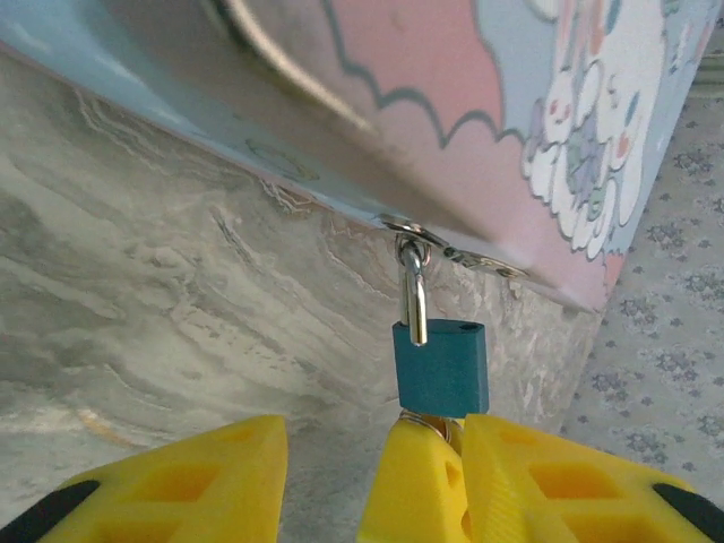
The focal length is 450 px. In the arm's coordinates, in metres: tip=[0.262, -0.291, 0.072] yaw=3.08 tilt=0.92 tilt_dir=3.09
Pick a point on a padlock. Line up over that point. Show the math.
Padlock: at (441, 367)
Spot straight below the gripper: (205, 341)
Gap right in the image ≈ 0.027 m
Gap up in the image ≈ 0.004 m
Image right, in the arm's axes = (cos(yaw), sin(yaw)) = (cos(3.08), sin(3.08)) = (-0.998, 0.062)
Image up, in the arm's axes = (-sin(yaw), cos(yaw)) = (-0.062, -0.998)
Move = gap right * image right + gap up * image up = 0.027 * (-0.998, 0.062) + 0.004 * (-0.062, -0.998) = (-0.027, -0.002) m
Goal = tip + move = (0.262, -0.291) + (-0.027, -0.002) = (0.235, -0.293) m
Distance to move = sqrt((-0.027)^2 + (-0.002)^2) = 0.027 m
Already lined up (within 0.02 m)? 0.027 >= 0.02, so no
